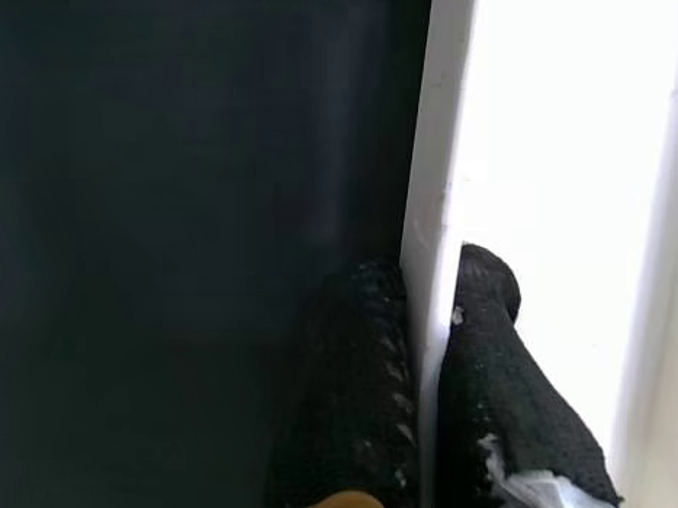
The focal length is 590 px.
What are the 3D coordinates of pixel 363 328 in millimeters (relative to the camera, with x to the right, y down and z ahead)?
(3, 9, 68)

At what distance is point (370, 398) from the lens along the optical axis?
6.1 cm

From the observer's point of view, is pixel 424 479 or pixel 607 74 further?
pixel 607 74

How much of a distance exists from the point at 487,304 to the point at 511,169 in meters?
0.060

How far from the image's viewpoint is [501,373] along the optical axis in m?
0.063

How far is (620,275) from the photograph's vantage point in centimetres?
13.4

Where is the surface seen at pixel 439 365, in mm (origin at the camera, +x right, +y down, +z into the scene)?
(12, 13, 69)

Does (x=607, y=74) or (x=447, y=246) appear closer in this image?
(x=447, y=246)

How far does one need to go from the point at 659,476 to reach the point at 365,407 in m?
0.118

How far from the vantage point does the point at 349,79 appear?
10.1cm

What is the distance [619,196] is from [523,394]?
0.086 metres

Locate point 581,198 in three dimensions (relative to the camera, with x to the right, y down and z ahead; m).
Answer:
(0.055, -0.013, 0.128)

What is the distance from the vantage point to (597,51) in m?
0.122

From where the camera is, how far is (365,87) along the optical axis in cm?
10.1

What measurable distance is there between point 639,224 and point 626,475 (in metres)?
0.065

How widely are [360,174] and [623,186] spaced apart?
0.216 ft

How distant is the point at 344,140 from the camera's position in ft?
0.335

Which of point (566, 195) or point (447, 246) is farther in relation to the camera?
point (566, 195)

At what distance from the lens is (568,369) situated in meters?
0.137

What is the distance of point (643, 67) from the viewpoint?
4.90 inches

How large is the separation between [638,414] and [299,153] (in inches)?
4.31
